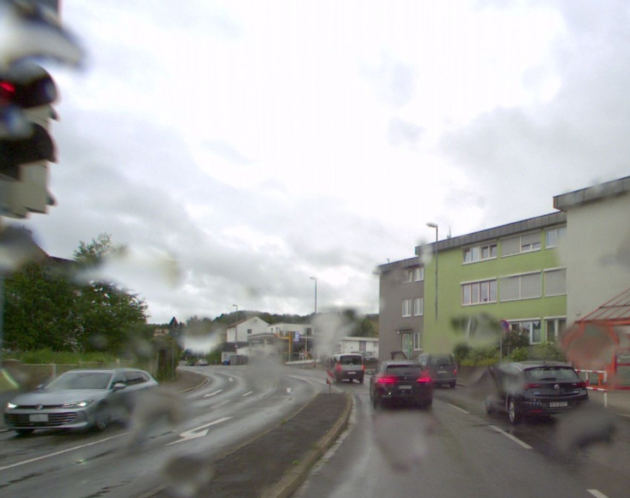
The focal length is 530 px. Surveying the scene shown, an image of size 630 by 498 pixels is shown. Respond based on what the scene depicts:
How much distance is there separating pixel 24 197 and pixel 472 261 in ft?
128

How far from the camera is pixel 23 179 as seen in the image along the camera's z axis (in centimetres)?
322

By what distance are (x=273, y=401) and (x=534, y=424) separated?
39.3 ft

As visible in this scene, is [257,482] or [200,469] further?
[200,469]

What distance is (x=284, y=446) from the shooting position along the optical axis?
8565 mm

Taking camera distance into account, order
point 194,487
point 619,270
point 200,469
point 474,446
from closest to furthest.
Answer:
point 194,487 → point 200,469 → point 474,446 → point 619,270

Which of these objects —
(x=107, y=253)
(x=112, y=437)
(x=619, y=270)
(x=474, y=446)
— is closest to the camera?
(x=474, y=446)

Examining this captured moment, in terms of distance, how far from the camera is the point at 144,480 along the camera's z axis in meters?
7.40

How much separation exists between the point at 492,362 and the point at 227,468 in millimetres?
27174

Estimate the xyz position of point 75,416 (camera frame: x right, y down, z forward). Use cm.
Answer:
(-533, 390, 1331)

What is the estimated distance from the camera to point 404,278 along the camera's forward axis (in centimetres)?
5139

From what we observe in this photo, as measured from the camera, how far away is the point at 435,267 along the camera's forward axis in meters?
43.4

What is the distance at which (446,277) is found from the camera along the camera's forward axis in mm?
42197

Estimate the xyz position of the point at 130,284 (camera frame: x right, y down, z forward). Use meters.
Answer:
(-10.17, 2.35, 34.37)

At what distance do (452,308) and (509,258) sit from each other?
259 inches

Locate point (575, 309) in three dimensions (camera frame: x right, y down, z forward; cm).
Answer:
(1505, 318, 2827)

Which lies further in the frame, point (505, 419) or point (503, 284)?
point (503, 284)

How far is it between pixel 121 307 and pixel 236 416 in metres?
20.6

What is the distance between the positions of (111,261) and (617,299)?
2796 centimetres

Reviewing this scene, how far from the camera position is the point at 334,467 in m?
7.19

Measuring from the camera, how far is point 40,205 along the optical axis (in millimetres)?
3477

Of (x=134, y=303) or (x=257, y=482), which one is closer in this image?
(x=257, y=482)

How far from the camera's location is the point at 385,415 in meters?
15.1
